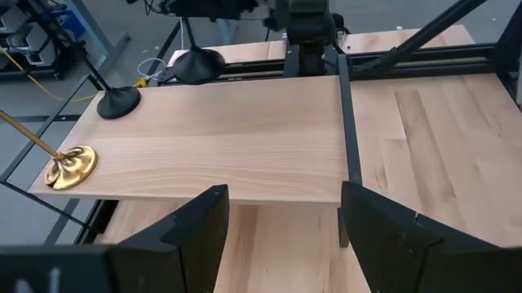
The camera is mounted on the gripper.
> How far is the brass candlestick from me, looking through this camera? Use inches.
13 inches
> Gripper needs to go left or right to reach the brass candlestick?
Left
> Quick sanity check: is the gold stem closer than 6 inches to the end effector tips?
No
